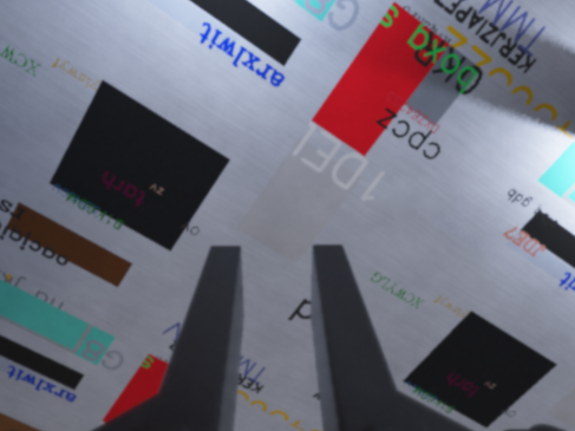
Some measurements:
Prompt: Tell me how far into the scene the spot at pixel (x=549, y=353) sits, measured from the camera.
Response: Approximately 0.508 metres

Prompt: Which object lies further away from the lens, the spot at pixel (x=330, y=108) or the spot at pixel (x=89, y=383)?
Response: The spot at pixel (x=89, y=383)

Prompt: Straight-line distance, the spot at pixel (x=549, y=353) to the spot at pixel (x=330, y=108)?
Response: Approximately 0.339 metres

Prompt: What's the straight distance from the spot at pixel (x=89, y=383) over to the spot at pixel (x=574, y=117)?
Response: Approximately 0.519 metres

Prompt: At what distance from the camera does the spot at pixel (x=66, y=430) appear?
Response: Approximately 0.541 metres

